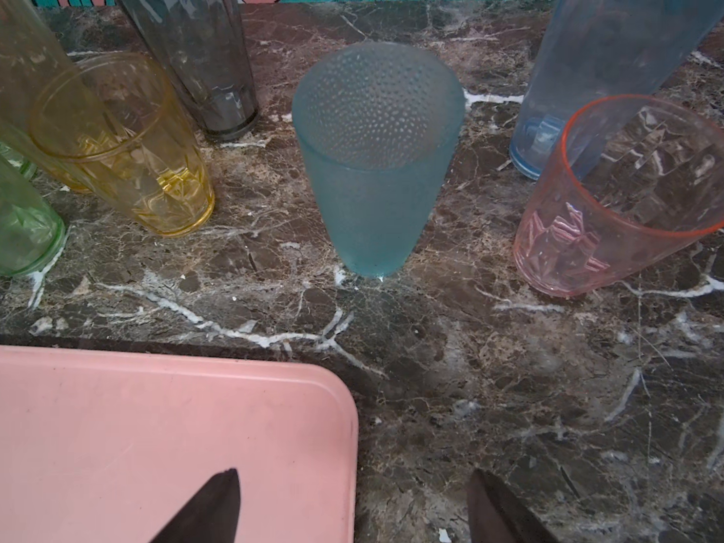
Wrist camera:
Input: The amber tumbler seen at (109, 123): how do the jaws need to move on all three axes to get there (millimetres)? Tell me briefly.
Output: 169 mm left, 89 mm up and 204 mm forward.
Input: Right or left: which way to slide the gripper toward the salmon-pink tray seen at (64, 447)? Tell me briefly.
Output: Left, no doubt.
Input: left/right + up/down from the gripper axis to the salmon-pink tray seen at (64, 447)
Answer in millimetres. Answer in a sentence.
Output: Move 183 mm left and 86 mm down.
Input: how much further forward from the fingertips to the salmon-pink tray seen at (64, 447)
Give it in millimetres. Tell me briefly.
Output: Approx. 90 mm.
